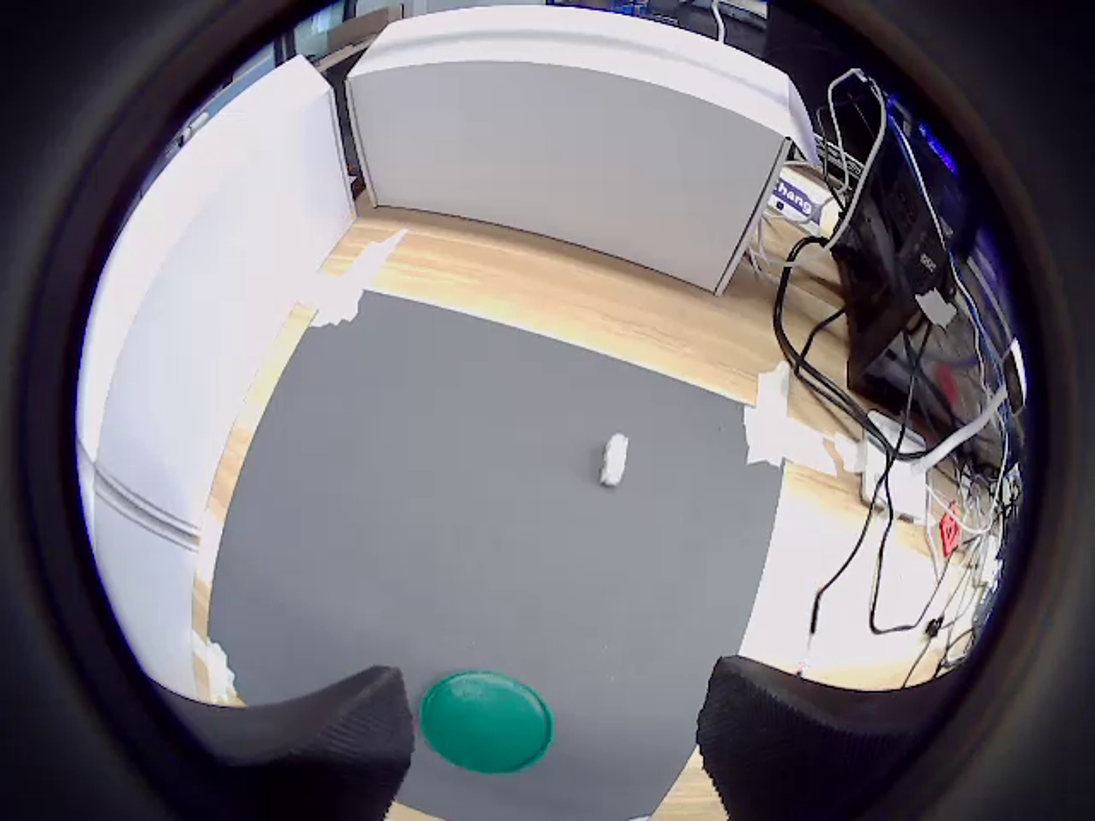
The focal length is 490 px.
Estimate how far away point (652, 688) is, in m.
0.257
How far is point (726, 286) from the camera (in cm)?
36.1
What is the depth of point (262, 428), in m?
0.315
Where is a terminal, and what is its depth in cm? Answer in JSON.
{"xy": [615, 459], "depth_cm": 30.1}
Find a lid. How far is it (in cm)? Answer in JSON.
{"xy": [488, 720], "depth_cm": 24.3}
